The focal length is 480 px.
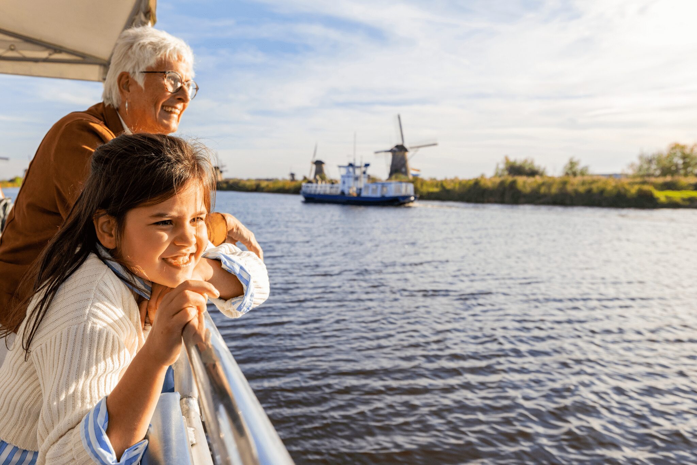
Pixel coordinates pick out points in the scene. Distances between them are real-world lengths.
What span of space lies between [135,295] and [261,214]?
3019cm

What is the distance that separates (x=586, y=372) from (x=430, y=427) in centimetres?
247

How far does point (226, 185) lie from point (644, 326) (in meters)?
8.01

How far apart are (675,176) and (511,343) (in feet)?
153

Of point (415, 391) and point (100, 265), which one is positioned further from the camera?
point (415, 391)

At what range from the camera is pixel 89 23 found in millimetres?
3076

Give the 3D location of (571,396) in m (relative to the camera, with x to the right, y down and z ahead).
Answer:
(2.32, 1.71, 5.01)

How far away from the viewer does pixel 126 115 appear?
1.49m

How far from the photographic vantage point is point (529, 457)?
3.94 m

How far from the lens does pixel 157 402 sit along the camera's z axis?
0.71m

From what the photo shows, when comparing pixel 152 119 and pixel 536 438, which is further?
pixel 536 438

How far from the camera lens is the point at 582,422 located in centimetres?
451

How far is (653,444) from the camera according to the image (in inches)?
167

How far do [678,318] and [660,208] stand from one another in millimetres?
30965

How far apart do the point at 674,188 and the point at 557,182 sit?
9710 millimetres

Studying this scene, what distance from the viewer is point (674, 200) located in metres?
35.1

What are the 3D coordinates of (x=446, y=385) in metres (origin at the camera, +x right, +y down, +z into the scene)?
(1.04, 1.61, 5.08)

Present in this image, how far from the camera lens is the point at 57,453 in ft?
2.08

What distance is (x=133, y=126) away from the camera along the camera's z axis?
1.48m

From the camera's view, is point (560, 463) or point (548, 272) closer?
point (560, 463)

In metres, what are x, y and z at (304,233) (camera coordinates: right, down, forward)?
(-1.78, 0.05, 19.22)

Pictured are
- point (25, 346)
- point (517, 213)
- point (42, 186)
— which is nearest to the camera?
point (25, 346)

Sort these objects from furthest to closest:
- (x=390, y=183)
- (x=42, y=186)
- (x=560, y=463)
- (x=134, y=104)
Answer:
(x=390, y=183)
(x=560, y=463)
(x=134, y=104)
(x=42, y=186)
